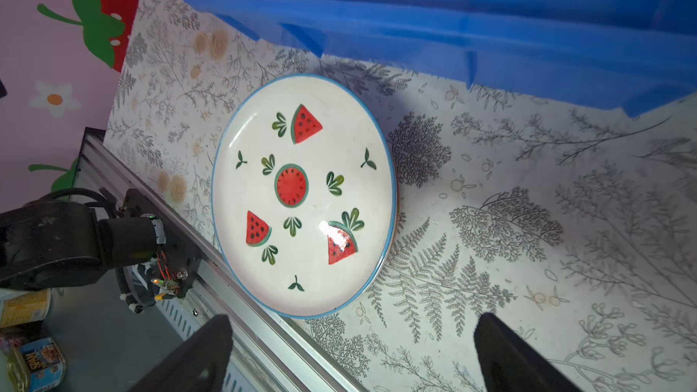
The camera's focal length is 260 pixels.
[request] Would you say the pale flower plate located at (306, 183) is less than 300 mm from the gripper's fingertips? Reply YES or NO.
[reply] YES.
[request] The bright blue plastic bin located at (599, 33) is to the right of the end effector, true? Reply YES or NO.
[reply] YES.
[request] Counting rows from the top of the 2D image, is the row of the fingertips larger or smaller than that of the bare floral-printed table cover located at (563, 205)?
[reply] Larger.
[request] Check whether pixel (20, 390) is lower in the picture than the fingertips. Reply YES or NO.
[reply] YES.
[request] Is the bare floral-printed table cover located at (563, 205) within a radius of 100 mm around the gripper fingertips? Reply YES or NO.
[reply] NO.
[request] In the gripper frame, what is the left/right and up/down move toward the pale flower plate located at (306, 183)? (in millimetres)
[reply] 43 left, 23 down
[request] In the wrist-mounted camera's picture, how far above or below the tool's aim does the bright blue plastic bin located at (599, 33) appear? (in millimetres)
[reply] 91 up
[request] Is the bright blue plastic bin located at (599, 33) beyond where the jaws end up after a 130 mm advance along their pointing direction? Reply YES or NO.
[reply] NO.
